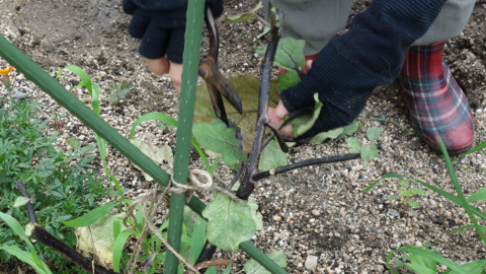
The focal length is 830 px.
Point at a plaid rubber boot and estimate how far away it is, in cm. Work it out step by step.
Position in the image: (436, 99)
Endpoints: (414, 48), (459, 152)
Span in pixels = √((459 - 414)² + (152 - 48)²) = 113 px
Actual span ≈ 17.0 cm
Depth = focal length × actual span / span in pixels = 830 × 17.0 / 113 = 124.9 cm
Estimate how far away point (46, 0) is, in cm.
145.9
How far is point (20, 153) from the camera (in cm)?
93.5
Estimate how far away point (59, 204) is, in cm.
90.1
